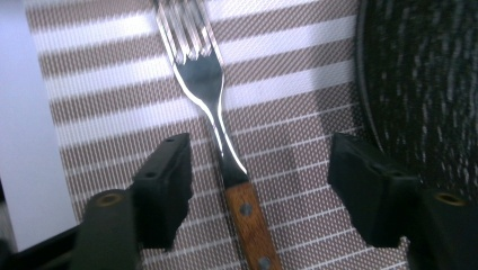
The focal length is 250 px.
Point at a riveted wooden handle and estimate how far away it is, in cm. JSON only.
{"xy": [241, 197], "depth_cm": 11.4}
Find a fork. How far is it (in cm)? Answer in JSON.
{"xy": [183, 21], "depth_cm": 12.0}
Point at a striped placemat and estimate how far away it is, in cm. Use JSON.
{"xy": [122, 107], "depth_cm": 11.8}
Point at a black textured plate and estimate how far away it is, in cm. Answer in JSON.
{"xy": [417, 35], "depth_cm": 11.8}
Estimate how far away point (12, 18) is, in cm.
11.3
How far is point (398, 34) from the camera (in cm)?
11.5
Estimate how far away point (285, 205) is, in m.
0.126
